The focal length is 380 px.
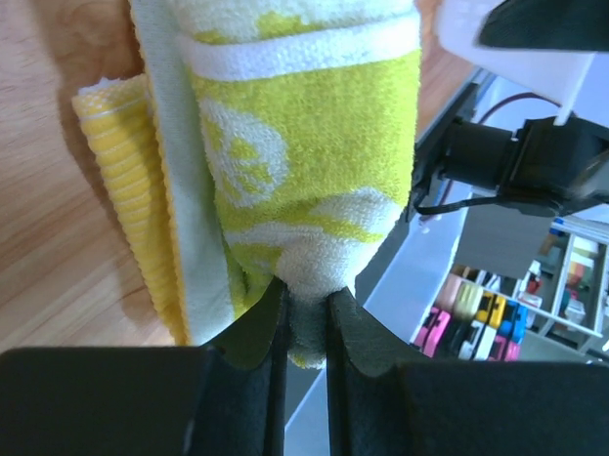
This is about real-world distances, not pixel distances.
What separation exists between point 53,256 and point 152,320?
0.049 m

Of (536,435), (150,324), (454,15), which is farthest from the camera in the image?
(454,15)

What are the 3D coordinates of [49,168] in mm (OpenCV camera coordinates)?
(-63, -15, 94)

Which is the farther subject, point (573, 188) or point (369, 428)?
point (573, 188)

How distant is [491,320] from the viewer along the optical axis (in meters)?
3.569

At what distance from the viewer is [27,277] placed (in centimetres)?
9.8

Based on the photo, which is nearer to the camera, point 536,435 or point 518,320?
point 536,435

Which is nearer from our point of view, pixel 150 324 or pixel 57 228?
pixel 57 228

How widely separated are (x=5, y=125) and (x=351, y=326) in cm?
9.0

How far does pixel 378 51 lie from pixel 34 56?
0.249ft

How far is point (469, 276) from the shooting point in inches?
147.45

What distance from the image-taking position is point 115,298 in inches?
4.90

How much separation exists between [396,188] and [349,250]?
2.2 cm

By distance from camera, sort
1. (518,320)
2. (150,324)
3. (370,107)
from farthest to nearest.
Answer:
(518,320) → (150,324) → (370,107)

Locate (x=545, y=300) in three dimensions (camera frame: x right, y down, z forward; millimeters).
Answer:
(2371, 710, 3660)

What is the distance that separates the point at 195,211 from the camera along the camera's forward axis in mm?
118

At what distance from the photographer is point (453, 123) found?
39.1cm

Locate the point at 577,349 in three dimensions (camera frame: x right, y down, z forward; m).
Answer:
(2.752, 1.223, 3.741)

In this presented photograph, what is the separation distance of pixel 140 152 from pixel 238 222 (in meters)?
0.032

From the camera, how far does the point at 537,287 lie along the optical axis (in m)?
3.753

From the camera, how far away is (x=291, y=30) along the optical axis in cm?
8.0

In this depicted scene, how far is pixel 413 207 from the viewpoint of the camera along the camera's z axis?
1.260 ft

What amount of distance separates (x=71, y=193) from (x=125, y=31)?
44 mm
